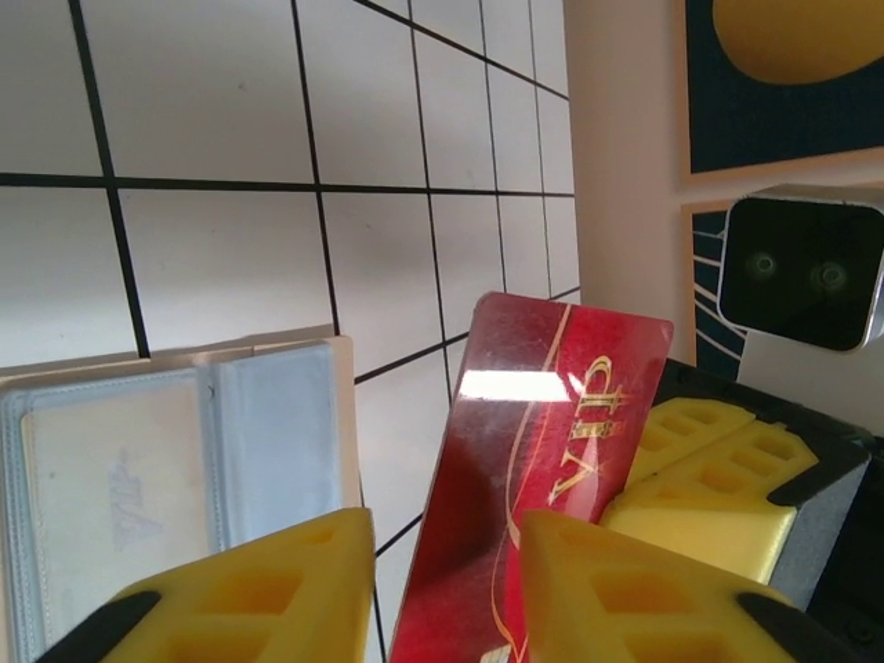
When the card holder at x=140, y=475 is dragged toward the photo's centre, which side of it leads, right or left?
right
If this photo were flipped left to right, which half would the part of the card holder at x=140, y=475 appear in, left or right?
right
